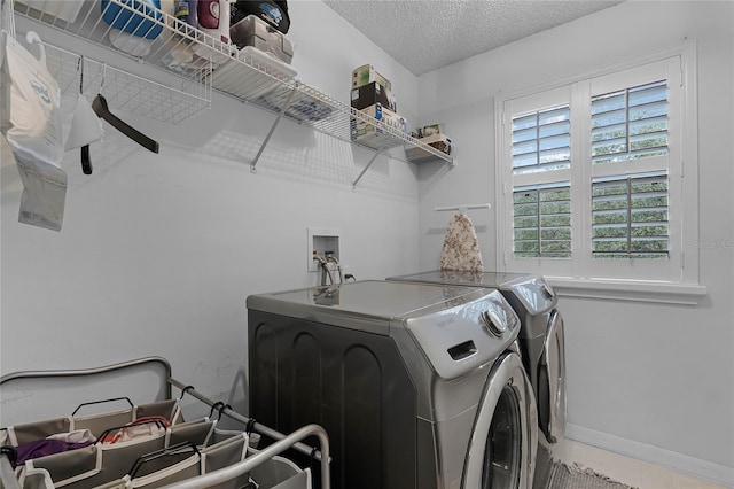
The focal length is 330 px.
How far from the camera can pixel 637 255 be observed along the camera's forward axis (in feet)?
6.38

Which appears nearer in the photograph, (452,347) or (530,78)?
(452,347)

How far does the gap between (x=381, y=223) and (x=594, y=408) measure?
177cm

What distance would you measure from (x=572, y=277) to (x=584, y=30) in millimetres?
1560

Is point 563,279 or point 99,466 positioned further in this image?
point 563,279

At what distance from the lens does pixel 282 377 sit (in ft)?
3.53

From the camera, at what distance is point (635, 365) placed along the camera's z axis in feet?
6.40

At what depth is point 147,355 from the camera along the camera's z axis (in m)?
1.16

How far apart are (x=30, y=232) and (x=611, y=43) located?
2.91 metres

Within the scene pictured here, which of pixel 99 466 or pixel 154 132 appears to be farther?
pixel 154 132

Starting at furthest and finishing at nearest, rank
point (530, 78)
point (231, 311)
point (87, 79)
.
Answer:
point (530, 78), point (231, 311), point (87, 79)

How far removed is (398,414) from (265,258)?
1.01 metres

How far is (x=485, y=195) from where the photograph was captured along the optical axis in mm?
2455

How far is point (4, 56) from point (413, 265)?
2.35 metres

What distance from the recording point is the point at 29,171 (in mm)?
631

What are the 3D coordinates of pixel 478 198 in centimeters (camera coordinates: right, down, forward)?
(83, -35, 249)

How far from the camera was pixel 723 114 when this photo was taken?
1.73 metres

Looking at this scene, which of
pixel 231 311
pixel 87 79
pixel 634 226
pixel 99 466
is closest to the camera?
pixel 99 466

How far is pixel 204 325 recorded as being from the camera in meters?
1.31

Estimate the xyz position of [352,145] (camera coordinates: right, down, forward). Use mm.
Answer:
(-89, -613, 2068)

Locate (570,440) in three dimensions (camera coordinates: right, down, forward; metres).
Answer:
(1.30, 1.25, 2.13)

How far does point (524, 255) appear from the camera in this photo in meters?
2.32

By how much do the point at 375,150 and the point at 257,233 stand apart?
3.54 feet
